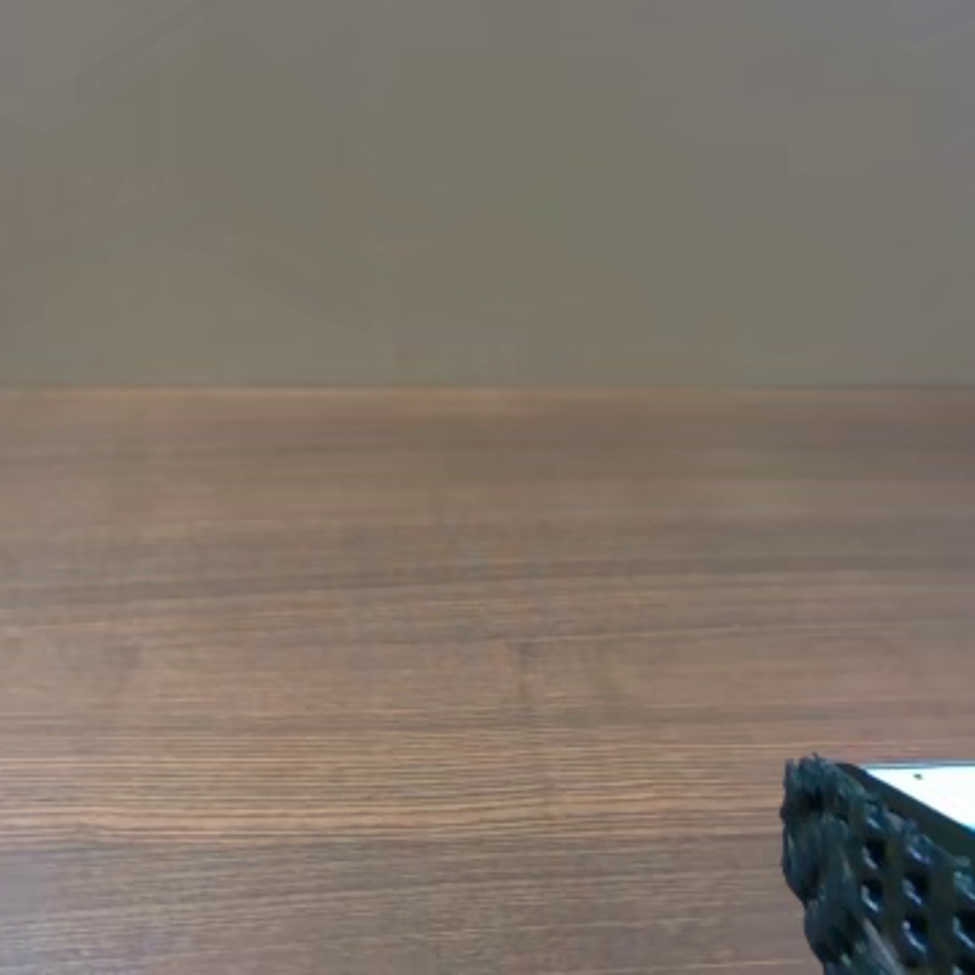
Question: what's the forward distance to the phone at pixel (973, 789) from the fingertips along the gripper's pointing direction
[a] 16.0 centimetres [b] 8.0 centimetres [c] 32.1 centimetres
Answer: a

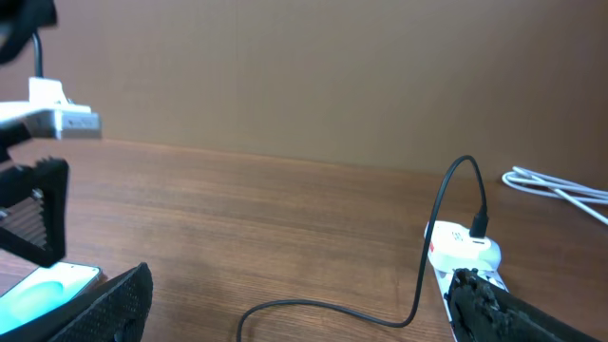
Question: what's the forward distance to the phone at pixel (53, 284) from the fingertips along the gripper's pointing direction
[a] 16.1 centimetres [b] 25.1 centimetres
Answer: a

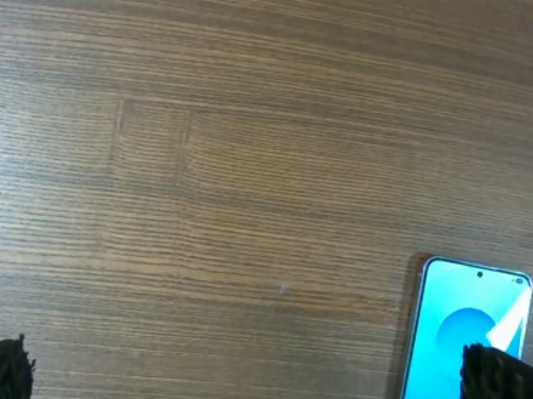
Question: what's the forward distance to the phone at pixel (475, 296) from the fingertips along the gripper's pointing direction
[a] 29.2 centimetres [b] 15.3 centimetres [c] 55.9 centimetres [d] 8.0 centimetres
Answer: b

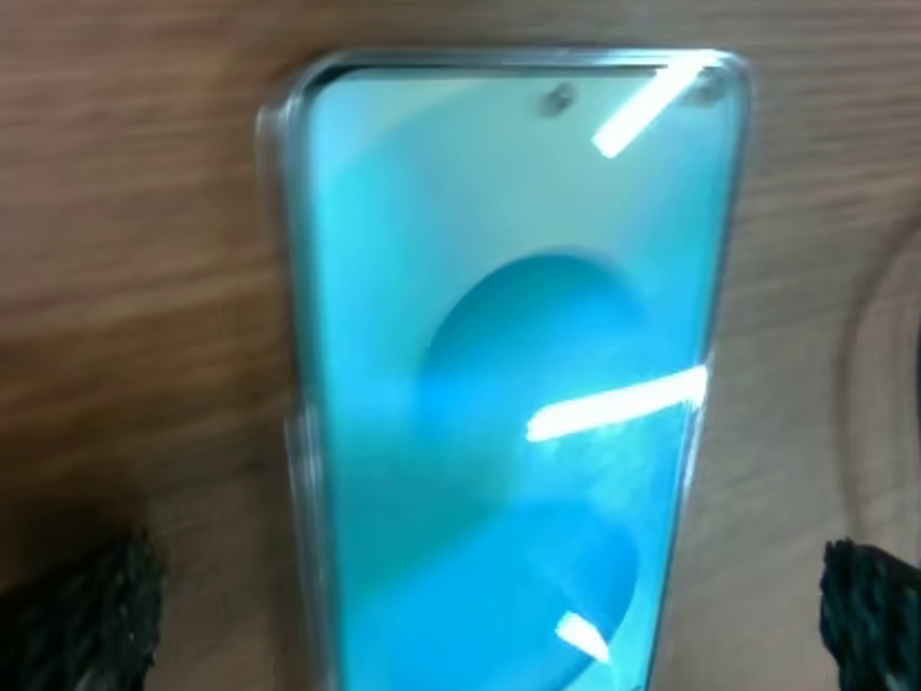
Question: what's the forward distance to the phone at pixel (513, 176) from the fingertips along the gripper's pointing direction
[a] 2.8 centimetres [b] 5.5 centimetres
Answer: a

